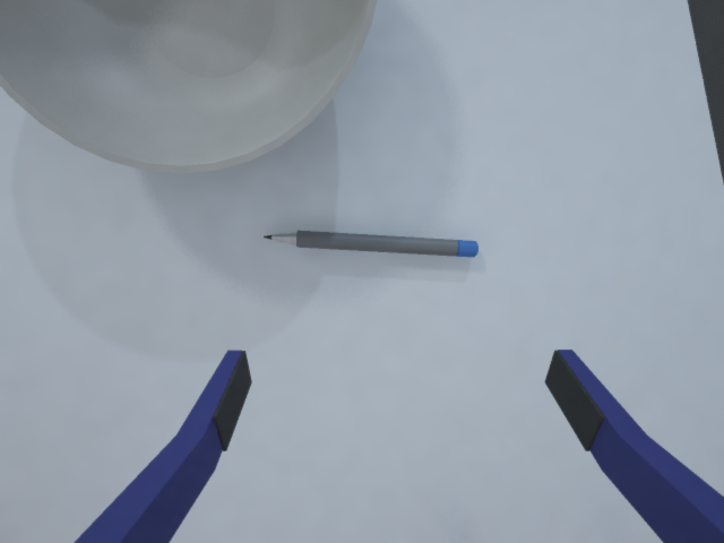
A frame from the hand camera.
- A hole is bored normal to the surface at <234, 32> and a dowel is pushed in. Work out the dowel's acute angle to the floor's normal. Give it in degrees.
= 0
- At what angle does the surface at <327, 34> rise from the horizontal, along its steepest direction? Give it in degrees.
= 42
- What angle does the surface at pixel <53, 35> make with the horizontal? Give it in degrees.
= 52
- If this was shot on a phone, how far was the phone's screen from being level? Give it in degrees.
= 12
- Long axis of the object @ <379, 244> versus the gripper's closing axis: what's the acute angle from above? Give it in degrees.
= 4
